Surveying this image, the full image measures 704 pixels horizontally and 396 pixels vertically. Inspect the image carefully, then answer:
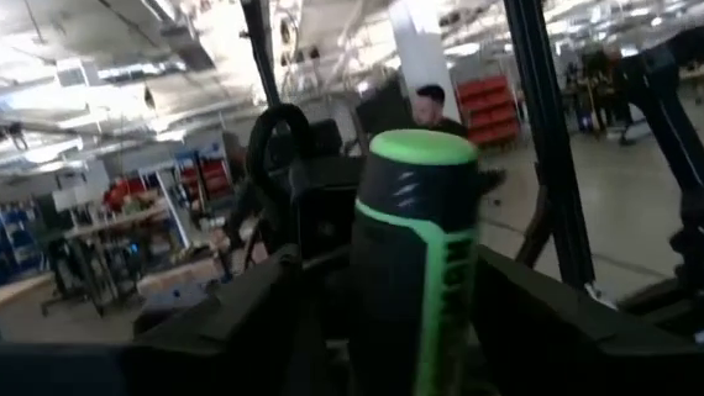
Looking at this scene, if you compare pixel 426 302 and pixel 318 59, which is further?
pixel 318 59

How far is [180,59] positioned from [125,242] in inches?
87.73

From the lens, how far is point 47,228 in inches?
170.63

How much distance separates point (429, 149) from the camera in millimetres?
86

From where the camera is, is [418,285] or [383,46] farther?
[383,46]

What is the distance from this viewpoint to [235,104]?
507.5cm

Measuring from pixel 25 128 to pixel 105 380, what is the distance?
606.5cm

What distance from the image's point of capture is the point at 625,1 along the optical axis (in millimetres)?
4706

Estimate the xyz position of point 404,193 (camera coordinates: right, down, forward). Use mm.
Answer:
(11, -1, 86)

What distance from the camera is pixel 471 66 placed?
17.498 ft

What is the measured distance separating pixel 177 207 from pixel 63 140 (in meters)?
3.723

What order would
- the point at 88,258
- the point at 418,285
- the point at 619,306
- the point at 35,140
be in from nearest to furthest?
1. the point at 418,285
2. the point at 619,306
3. the point at 88,258
4. the point at 35,140

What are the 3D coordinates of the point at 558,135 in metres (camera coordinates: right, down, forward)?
(0.278, -0.085, 0.534)

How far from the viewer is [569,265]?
21.97 inches

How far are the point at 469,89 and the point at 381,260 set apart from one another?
5.724 meters

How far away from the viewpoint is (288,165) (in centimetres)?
23.9

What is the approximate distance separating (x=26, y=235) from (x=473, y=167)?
5.873 m

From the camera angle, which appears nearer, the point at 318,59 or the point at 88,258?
the point at 88,258

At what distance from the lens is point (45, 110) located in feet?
15.266

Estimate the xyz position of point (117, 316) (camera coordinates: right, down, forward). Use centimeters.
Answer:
(-224.8, 113.9, 382.7)

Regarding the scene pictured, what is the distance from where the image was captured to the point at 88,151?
4.828m

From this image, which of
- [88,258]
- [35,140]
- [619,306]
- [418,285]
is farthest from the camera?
[35,140]

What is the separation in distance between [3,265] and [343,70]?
15.331 ft
